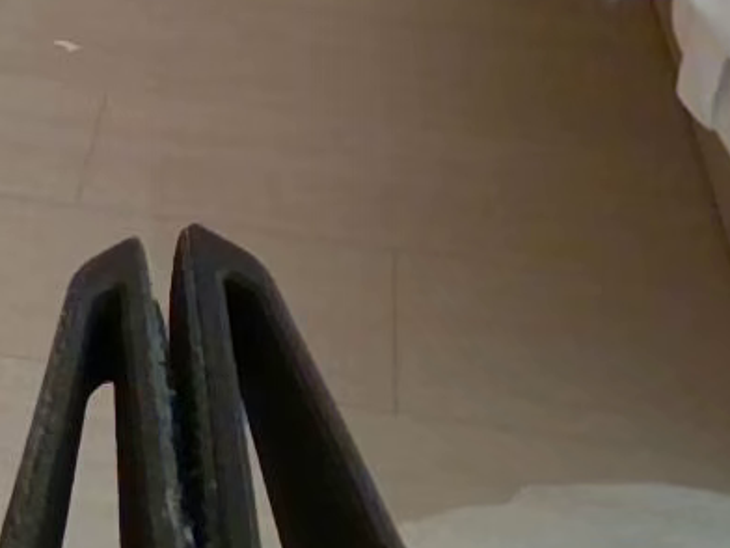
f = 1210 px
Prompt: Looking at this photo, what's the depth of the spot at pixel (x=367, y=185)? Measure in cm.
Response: Around 121.7 centimeters.

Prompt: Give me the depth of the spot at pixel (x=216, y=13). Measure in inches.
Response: Around 54.1 inches.

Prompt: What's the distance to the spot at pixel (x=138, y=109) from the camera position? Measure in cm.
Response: Around 123.6 centimeters.

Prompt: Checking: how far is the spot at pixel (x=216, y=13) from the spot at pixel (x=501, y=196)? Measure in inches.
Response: Around 15.2 inches.

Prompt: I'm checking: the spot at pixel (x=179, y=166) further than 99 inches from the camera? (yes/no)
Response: No.

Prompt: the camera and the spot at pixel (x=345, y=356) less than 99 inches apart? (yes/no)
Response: Yes.

